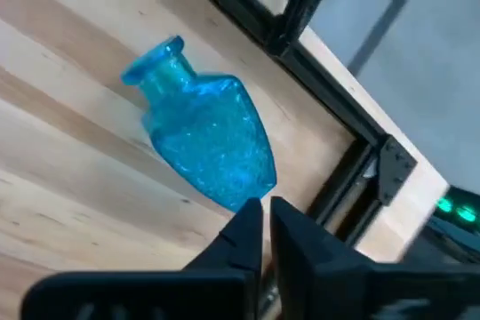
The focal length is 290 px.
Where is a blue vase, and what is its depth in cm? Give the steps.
Position in the image: (202, 124)
Opposite edges: (155, 150), (250, 99)
Size in the image = √((250 - 155)² + (150 - 99)²) = 108 px
Real size ≈ 6.7 cm
Distance from the camera = focal length · real size / size in the image = 290 · 6.7 / 108 = 18.0 cm
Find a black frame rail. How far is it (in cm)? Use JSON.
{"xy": [273, 30], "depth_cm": 22.2}
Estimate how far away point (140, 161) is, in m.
0.23
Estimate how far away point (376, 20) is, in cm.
129.5
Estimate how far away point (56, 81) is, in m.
0.20
